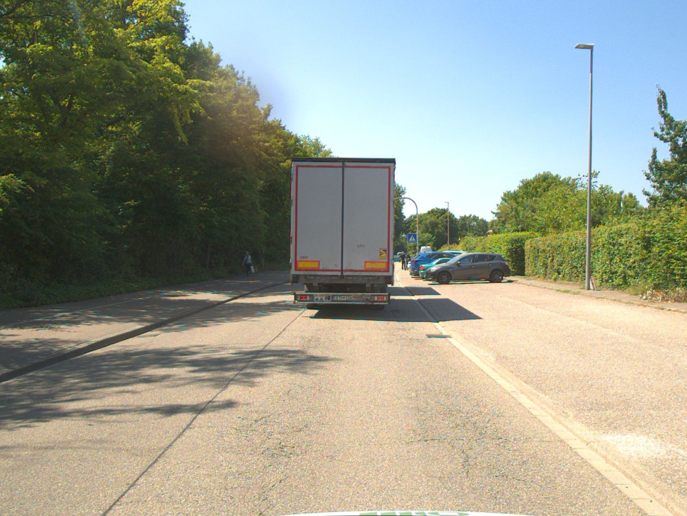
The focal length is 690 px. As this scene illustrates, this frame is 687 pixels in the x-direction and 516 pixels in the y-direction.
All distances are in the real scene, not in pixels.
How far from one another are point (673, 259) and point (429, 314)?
23.4 feet

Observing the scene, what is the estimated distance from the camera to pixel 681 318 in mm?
14377

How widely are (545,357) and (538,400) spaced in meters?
3.15

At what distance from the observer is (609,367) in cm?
918

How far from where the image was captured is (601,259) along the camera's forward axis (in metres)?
25.3

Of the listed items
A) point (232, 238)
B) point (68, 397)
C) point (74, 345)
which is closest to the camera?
point (68, 397)

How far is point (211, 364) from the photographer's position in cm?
978

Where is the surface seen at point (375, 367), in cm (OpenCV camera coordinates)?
(45, 144, 963)

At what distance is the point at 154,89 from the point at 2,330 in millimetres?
9645

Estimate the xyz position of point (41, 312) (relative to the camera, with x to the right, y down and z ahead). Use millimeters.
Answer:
(-7482, 1291, 17608)

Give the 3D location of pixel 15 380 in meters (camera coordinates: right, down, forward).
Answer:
(-4.23, 1.51, 9.18)

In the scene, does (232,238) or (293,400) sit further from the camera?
(232,238)

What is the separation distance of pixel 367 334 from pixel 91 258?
1431cm

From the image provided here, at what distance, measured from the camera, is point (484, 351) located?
11.4 meters

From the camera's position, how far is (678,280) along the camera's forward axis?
18.9 meters

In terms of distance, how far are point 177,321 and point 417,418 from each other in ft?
40.4

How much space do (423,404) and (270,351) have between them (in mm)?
4356

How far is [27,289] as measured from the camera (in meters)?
19.0

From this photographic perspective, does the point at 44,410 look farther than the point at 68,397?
No

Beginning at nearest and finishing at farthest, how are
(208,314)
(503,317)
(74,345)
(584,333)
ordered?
(74,345) < (584,333) < (503,317) < (208,314)

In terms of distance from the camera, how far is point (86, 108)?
74.1 ft

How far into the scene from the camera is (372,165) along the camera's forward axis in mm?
16672

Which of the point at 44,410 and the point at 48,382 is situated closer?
the point at 44,410
